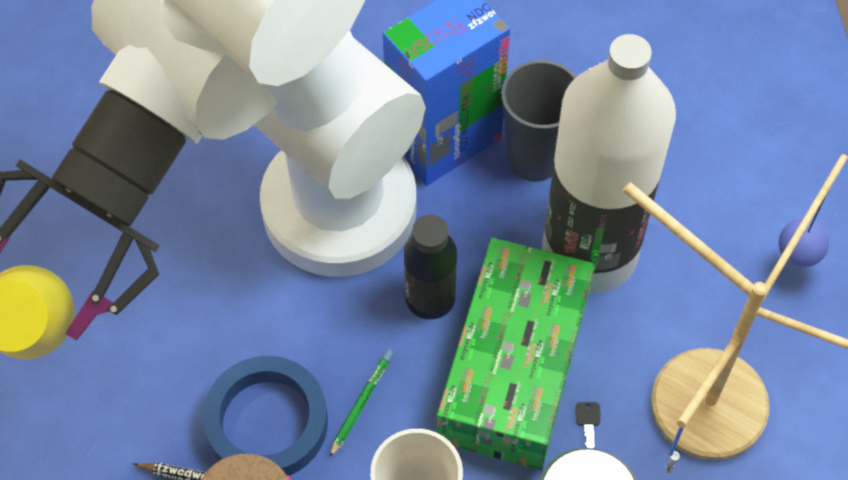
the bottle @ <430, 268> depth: 1.2m.
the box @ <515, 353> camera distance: 1.2m.
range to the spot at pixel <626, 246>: 1.3m.
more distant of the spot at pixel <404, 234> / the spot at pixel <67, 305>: The spot at pixel <404, 234>.
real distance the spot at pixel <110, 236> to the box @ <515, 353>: 0.4m.
